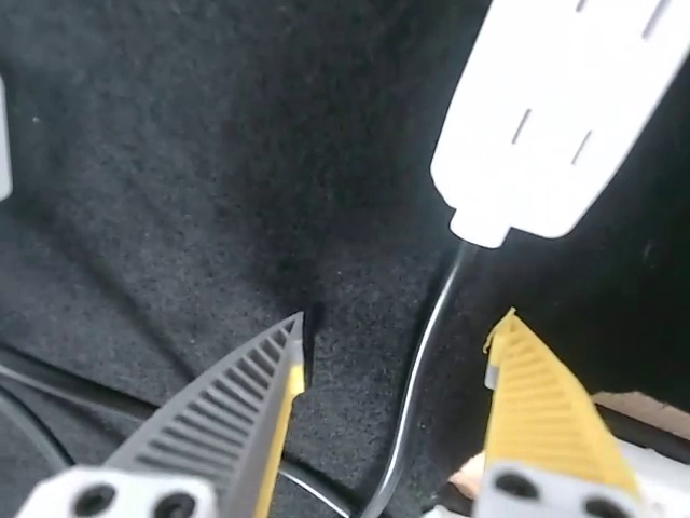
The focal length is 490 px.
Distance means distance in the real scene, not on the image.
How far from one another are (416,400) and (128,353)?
80mm

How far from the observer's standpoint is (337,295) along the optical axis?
0.12m

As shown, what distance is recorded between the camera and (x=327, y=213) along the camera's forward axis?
4.53 inches

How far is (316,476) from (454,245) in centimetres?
8.5

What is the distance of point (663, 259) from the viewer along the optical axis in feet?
0.39

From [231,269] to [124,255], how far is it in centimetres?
2.6

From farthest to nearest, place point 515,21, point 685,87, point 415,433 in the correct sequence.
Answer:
point 415,433, point 685,87, point 515,21

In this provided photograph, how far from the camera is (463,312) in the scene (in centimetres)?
12.6

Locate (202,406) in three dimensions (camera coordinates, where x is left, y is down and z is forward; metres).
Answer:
(0.024, 0.029, 0.092)

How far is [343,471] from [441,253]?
0.08 meters

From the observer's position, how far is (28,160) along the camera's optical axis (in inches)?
4.40

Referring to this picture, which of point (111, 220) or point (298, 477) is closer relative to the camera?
point (111, 220)

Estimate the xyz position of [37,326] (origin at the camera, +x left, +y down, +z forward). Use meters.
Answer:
(0.078, 0.020, 0.131)

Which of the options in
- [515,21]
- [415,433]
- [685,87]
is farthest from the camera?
[415,433]

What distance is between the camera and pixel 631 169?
0.359ft

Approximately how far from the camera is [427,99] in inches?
4.11

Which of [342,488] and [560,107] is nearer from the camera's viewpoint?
[560,107]

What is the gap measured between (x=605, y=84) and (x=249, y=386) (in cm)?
8.1

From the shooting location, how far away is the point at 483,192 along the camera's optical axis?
8.7cm

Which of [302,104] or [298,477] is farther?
[298,477]

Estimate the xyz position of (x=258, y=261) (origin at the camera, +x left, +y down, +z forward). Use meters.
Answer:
(0.019, 0.002, 0.121)

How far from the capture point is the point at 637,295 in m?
0.12
